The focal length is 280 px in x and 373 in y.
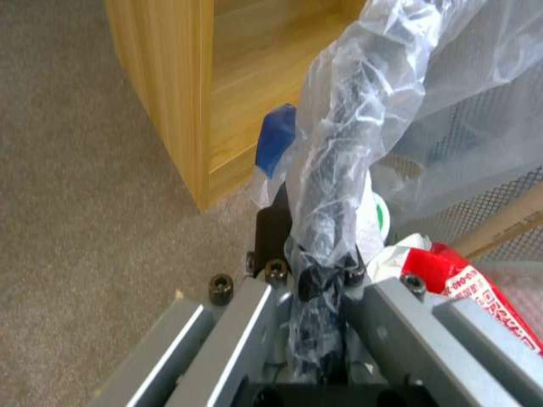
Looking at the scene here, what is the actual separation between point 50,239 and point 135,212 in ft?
0.445

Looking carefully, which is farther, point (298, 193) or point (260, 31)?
point (260, 31)

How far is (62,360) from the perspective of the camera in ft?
1.309

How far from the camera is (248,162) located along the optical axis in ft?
1.770

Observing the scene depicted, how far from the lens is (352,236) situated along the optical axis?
0.356 ft

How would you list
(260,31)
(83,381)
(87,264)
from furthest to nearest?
(260,31), (87,264), (83,381)

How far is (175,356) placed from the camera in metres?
0.077

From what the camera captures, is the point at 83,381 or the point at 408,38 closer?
the point at 408,38

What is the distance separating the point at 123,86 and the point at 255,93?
1.013 ft

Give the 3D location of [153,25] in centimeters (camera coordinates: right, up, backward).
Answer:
(-17.8, 20.5, -42.0)

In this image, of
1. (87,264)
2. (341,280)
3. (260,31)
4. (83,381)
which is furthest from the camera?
(260,31)

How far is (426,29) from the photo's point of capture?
0.111 m

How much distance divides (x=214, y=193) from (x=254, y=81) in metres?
0.203

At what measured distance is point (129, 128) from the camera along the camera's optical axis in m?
0.580

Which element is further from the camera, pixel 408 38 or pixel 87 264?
pixel 87 264

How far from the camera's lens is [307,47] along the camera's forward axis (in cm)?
68.6

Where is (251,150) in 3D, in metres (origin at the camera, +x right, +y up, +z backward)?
(-0.034, 0.076, -0.522)

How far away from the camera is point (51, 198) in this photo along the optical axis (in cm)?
48.9

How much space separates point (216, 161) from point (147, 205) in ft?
0.508

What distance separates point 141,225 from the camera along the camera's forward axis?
1.641ft

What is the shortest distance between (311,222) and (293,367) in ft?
0.136

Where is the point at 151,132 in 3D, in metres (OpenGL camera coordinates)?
(-0.251, 0.115, -0.587)

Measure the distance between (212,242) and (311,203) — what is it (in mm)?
426
